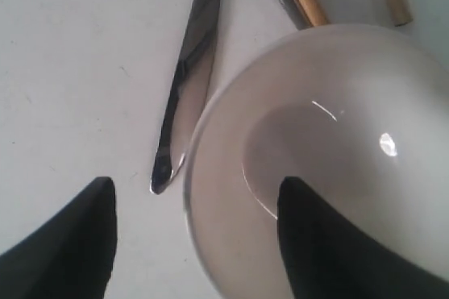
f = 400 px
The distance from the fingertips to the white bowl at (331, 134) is 3.6 in.
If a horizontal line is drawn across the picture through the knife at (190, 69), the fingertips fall below it.
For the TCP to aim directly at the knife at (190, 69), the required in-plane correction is 0.1 in to the left and 0.8 in up.
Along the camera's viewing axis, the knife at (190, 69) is 7.3 in out.
